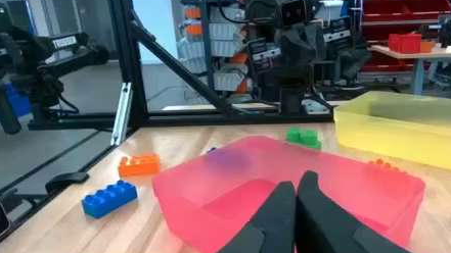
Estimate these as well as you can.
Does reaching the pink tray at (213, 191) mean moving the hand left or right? Left
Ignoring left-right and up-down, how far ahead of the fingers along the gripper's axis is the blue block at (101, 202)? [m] ~0.278 m
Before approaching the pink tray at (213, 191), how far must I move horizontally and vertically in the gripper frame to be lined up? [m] 0.075 m left; 0.173 m down
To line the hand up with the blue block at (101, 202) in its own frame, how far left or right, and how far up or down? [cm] 21.9 cm left; 17.6 cm down
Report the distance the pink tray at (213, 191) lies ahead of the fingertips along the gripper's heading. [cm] ~30.3 cm
